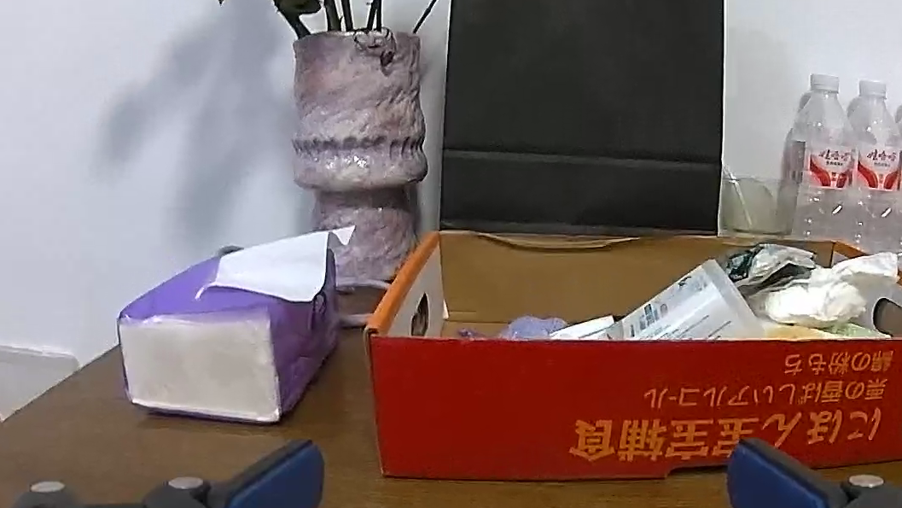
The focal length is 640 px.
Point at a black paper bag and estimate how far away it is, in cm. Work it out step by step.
Pixel: (584, 77)
Edge pixels: (447, 85), (722, 95)
Size in pixels = sqrt((722 - 447)**2 + (95 - 85)**2) = 275 px
Actual size ~ 25.0 cm
Distance from the camera = focal length * actual size / size in pixels = 640 * 25.0 / 275 = 58.2 cm
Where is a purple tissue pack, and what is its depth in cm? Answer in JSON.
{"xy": [229, 354], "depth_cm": 31.1}
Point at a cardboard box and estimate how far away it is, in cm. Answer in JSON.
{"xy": [462, 408], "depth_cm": 27.1}
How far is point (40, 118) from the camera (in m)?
0.686
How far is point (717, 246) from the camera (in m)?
0.484
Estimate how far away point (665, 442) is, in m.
0.277
